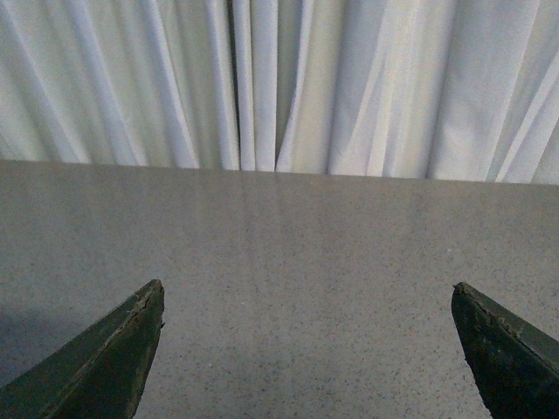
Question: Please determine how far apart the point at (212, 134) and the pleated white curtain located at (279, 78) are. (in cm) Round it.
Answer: 19 centimetres

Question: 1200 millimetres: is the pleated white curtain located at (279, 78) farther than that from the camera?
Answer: no

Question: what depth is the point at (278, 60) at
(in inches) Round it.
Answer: 22 inches

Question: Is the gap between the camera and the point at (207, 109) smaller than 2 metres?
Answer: yes

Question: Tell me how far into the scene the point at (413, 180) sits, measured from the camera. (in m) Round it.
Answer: 0.65 metres

